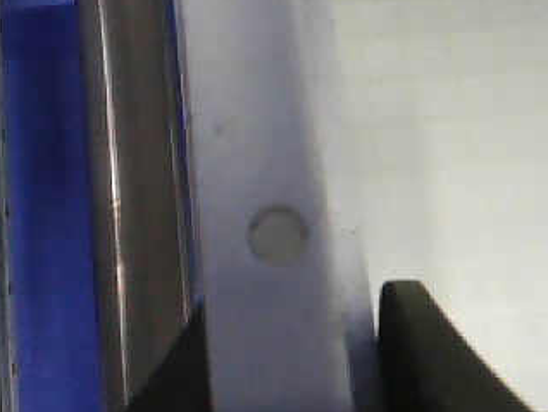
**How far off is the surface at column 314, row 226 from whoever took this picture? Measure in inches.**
Roughly 4 inches from the viewpoint.

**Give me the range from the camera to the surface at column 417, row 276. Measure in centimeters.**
About 31 centimeters.

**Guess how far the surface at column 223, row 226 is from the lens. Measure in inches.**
About 4 inches from the camera.

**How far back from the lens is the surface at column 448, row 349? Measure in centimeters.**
It's 10 centimeters away.

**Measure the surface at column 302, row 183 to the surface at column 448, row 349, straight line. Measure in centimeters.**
Around 3 centimeters, point to point.

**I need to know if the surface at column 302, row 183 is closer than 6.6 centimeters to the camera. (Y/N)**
N

